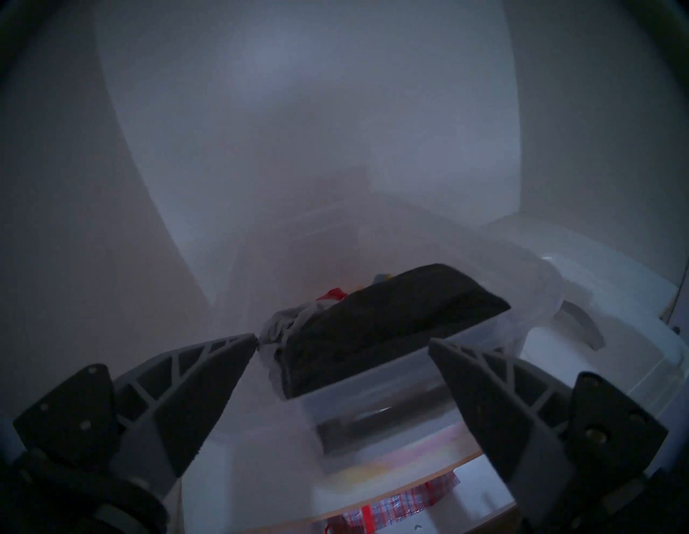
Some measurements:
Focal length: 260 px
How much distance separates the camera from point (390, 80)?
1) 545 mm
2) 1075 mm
1
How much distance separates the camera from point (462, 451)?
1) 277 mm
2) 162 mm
1
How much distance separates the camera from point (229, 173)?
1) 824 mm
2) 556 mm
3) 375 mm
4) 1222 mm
2
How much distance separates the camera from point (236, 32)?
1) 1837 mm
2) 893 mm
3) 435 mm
3
